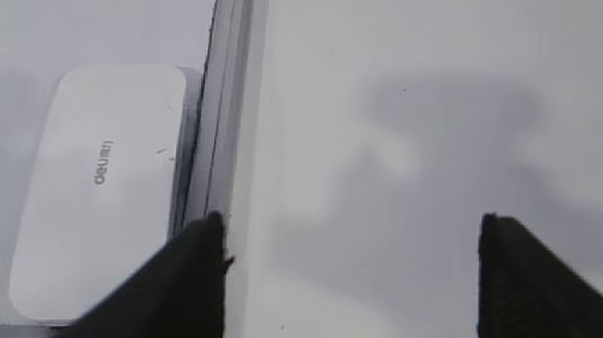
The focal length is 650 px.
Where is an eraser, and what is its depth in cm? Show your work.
Pixel: (97, 185)
Opposite edges: (31, 179), (172, 208)
Apparent size = sqrt((172 - 31)^2 + (208 - 179)^2) = 144 px
Physical size ≈ 6.4 cm
Depth = focal length * physical size / apparent size = 650 * 6.4 / 144 = 28.9 cm
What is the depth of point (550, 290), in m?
0.090
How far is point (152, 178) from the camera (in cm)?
29.1
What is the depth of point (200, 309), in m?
0.103
